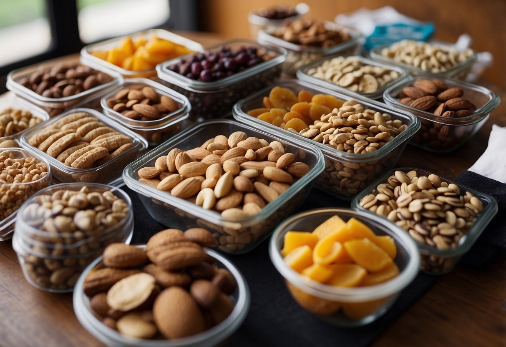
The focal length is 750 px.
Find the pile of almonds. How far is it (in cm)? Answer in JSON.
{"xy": [227, 174], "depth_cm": 60.8}
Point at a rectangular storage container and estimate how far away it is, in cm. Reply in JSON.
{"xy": [214, 219], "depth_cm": 58.1}
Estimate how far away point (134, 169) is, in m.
0.646
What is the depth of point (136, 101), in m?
0.752
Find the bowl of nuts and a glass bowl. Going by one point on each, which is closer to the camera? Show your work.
Bowl of nuts: at (226, 182), depth ≈ 60.3 cm
Glass bowl: at (346, 296), depth ≈ 51.4 cm
Comparison: 51.4 < 60.3
Closer to the camera: glass bowl
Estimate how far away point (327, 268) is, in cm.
53.7
